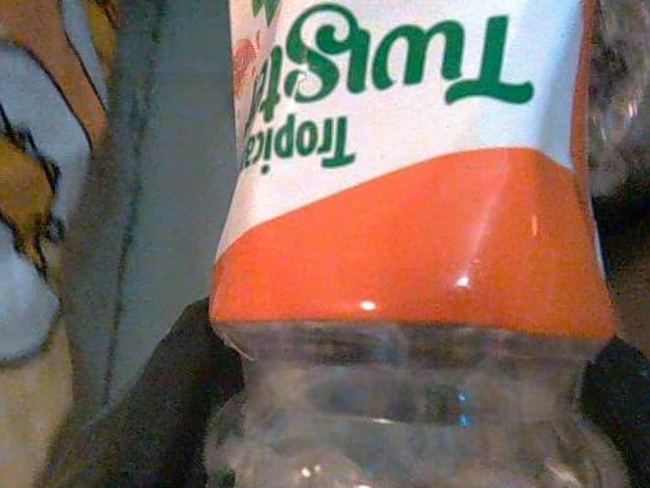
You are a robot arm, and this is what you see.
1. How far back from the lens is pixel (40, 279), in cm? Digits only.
36.3
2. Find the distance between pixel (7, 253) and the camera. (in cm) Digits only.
34.1
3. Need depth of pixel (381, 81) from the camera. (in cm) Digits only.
6.4
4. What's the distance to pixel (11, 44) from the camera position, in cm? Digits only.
38.1
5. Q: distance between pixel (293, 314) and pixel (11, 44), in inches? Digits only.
16.0
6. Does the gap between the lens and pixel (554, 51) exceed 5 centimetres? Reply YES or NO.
YES
